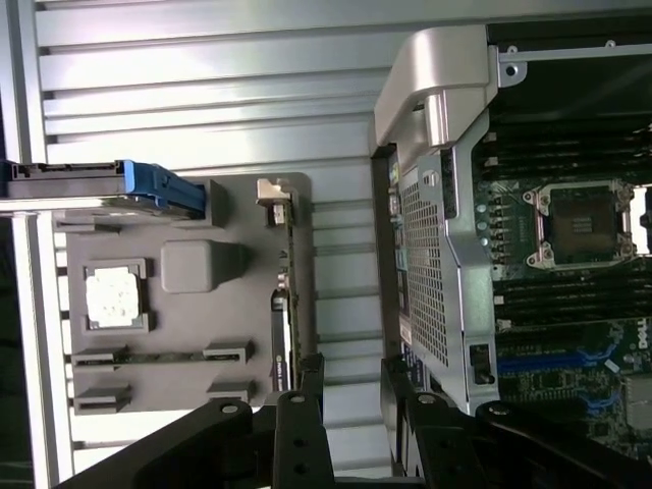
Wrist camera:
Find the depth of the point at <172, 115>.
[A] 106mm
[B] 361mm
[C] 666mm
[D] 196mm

B

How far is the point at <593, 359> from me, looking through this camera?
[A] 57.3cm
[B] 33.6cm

B

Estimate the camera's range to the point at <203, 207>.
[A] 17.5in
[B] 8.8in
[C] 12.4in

C

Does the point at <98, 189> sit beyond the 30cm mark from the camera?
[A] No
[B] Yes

A

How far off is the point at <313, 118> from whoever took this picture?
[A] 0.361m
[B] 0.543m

A

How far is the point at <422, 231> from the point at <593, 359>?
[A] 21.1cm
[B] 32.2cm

A

